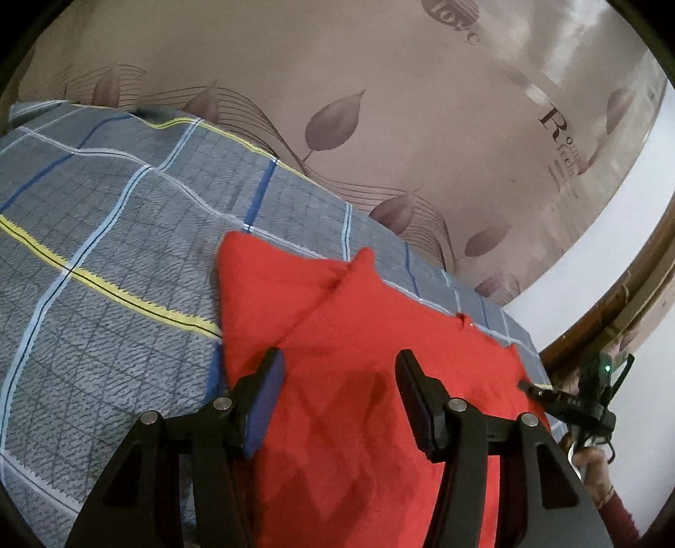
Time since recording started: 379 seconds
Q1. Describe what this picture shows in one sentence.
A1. A black gripper reaches towards a red cloth lying on grey-blue checked fabric, with a beige leaf-patterned backdrop behind and a hand holding another black device at the right.

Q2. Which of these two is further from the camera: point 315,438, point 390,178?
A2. point 390,178

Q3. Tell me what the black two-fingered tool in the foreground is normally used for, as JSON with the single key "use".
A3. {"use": "grasping and holding objects"}

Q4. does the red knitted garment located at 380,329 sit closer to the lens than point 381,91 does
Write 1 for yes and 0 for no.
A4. 1

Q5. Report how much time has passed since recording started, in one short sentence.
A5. 379 seconds have passed since recording started.

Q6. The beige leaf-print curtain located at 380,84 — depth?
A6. 0.226 m

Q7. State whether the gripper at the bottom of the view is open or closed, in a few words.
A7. It is open.

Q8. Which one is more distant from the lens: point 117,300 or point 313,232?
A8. point 313,232

